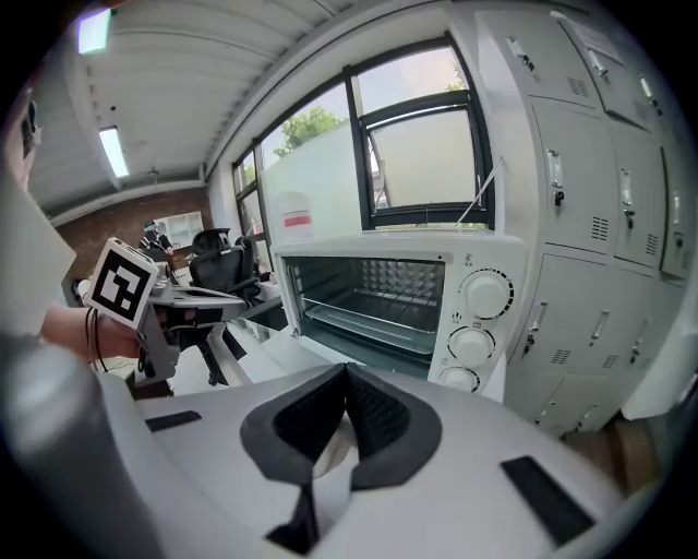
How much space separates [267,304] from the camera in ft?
2.228

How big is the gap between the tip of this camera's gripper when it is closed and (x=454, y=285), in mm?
135

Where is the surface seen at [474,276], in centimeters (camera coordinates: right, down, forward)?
(12.1, -0.5, 13.5)

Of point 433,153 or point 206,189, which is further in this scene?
point 206,189

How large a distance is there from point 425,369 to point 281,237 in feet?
4.029

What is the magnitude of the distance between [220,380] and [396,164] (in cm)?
188.8

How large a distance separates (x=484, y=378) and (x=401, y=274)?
1.086ft

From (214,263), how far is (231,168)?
2.717 metres

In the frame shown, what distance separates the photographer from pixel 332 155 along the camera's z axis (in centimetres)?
135.4

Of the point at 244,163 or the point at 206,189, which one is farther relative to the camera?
the point at 206,189

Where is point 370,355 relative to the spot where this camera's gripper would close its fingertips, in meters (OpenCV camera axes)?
(0.055, 0.103, 0.228)

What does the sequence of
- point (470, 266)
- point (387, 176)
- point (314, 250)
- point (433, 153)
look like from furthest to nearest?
1. point (387, 176)
2. point (433, 153)
3. point (314, 250)
4. point (470, 266)

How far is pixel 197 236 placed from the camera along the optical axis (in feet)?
2.675

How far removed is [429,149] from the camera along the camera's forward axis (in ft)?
3.169

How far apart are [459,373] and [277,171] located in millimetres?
2505

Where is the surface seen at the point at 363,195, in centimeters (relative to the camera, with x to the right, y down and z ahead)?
(12.6, -69.4, 123.3)

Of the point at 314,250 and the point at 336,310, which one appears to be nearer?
the point at 314,250

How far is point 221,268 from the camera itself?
1011mm

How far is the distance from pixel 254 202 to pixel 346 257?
9.452 feet

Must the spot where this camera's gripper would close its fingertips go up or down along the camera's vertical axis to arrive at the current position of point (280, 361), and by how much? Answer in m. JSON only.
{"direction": "down", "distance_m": 0.152}

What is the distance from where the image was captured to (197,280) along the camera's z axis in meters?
0.813

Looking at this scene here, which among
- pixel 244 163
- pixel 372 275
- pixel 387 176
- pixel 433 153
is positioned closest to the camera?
pixel 372 275

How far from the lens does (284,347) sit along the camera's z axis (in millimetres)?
436

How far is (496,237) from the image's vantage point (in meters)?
0.116

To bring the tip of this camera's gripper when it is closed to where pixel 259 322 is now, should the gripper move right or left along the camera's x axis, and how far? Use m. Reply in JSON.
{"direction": "left", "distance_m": 0.367}

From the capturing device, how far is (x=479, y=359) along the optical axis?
0.449 feet

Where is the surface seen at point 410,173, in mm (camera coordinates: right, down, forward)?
(499, -872, 1128)
